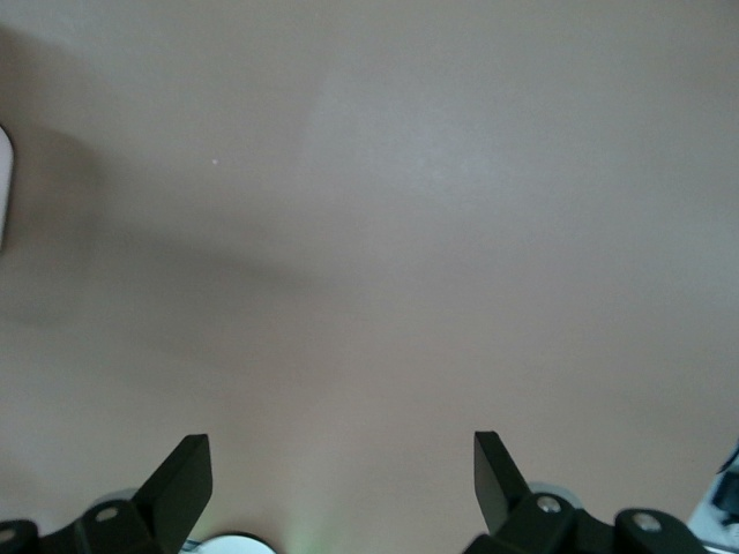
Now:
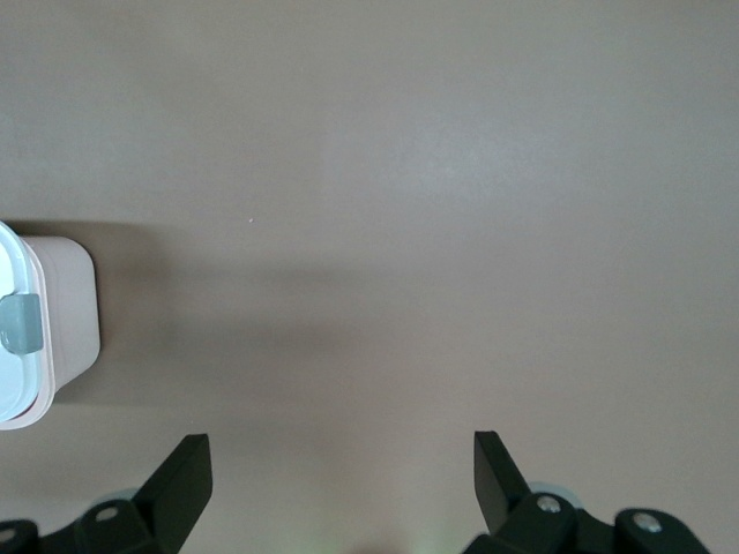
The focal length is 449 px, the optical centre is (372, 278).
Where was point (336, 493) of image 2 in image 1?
[231, 464]
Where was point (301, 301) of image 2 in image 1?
[247, 263]
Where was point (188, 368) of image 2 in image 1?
[102, 301]
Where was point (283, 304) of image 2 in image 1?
[227, 260]
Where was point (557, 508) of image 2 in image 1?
on the gripper
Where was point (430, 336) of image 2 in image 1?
[369, 333]
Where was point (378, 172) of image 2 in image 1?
[365, 153]
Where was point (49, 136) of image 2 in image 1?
out of view
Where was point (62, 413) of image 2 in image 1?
out of view
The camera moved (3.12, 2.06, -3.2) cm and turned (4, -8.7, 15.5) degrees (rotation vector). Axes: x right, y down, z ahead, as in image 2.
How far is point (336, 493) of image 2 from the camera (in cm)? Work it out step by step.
Same point in image 1: (231, 464)
Lens distortion: small
Corrected for the turn = (231, 464) rotated by (-4, 8.7, -15.5) degrees = (357, 518)
Shift in y = 518 − 493 = 25 px
Pixels from centre = 518 − 278 = 240 px
Depth = (focal length × move down − pixels from centre × move ahead) / shift = (449 × 2.06 − 240 × (-3.2)) / 25 = (924.94 − (-768)) / 25 = 1692.94 / 25 = 67.7 cm
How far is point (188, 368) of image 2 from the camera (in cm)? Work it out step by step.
Same point in image 1: (102, 301)
Lens distortion: small
Corrected for the turn = (102, 301) rotated by (-4, 8.7, -15.5) degrees = (203, 388)
Shift in y = 388 − 368 = 20 px
Pixels from centre = 388 − 278 = 110 px
Depth = (focal length × move down − pixels from centre × move ahead) / shift = (449 × 2.06 − 110 × (-3.2)) / 20 = (924.94 − (-352)) / 20 = 1276.94 / 20 = 63.8 cm
